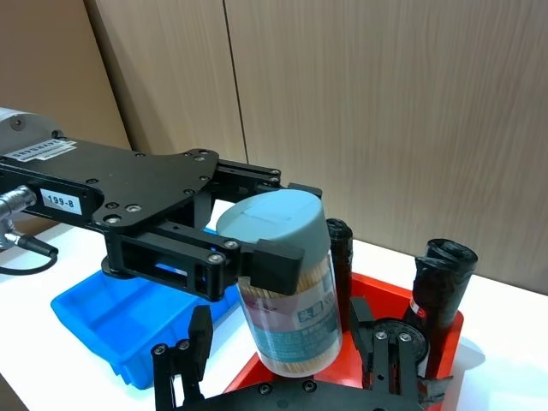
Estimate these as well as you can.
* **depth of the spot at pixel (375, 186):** 22.0 inches
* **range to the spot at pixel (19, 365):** 18.4 inches
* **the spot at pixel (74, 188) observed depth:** 5.8 inches
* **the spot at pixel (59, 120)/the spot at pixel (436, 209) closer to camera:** The spot at pixel (436, 209)
